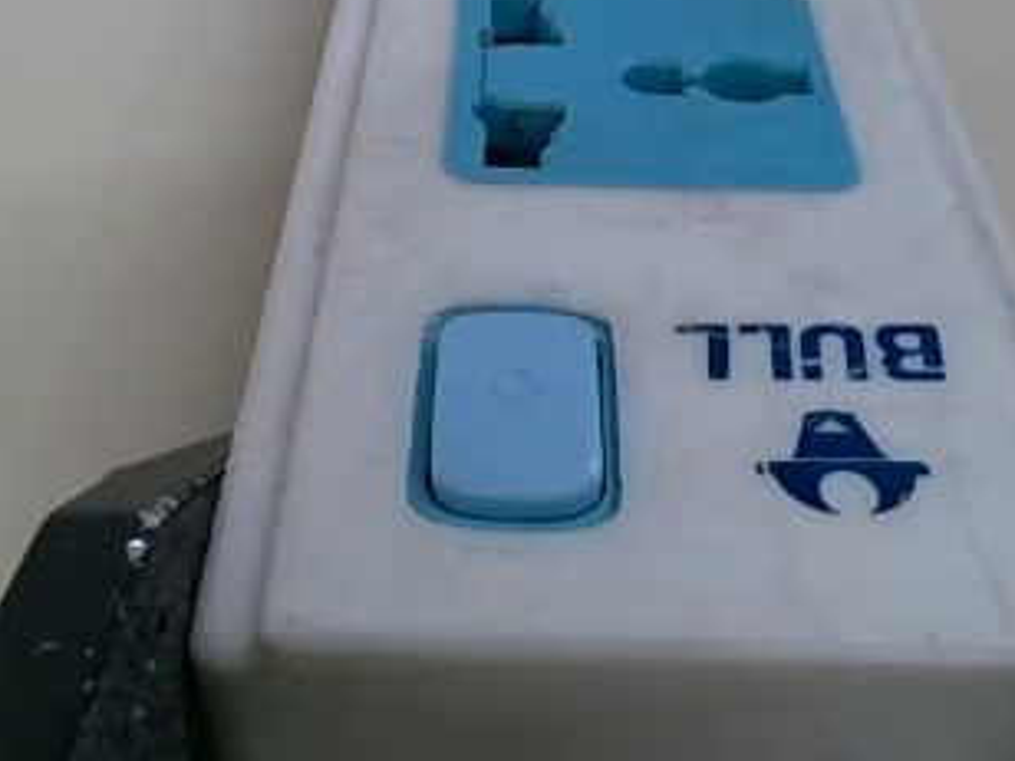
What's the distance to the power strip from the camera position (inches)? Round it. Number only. 3
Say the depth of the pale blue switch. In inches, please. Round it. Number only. 3
